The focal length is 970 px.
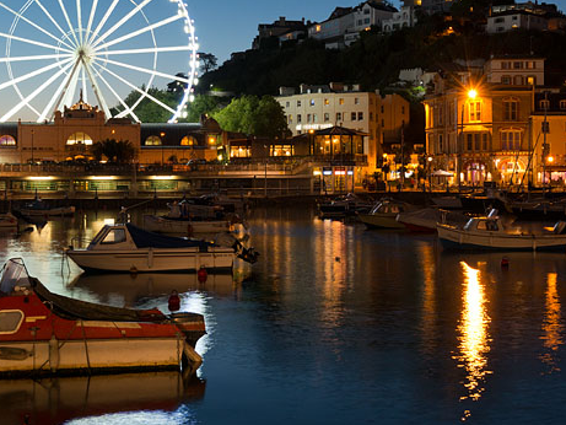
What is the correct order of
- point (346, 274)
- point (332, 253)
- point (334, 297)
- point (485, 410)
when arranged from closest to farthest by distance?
point (485, 410), point (334, 297), point (346, 274), point (332, 253)

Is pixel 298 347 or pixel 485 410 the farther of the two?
pixel 298 347

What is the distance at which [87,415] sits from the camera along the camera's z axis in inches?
809

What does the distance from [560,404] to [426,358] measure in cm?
539

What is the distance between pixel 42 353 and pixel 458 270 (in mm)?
27145

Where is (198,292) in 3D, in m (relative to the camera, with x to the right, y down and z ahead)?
(-3.36, 3.19, 38.61)

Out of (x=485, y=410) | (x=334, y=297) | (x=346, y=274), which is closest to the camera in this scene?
(x=485, y=410)

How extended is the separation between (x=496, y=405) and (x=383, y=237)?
143ft

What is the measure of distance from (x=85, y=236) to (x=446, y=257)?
2796 cm

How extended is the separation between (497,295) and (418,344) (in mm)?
10630

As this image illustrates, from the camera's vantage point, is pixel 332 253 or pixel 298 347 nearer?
pixel 298 347

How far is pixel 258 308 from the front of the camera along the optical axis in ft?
115

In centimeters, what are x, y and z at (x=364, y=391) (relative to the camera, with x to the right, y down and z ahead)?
(192, 422, 2306)

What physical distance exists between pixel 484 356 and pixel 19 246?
1600 inches

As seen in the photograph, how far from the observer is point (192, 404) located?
71.5 ft

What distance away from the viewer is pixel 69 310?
75.5 feet

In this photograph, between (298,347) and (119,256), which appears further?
(119,256)

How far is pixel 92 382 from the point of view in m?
22.7

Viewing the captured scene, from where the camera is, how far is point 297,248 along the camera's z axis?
57.7m

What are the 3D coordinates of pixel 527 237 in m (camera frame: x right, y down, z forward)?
(13.33, 1.37, 52.65)

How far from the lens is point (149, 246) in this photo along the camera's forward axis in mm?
42848

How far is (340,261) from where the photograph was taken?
50767 mm

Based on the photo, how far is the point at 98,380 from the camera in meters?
22.8
